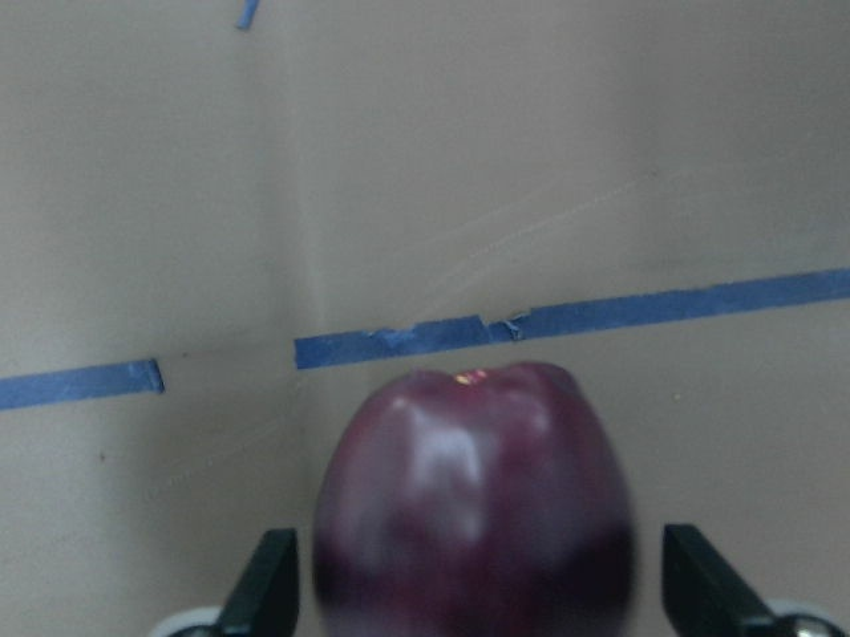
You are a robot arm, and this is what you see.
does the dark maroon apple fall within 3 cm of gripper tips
Yes

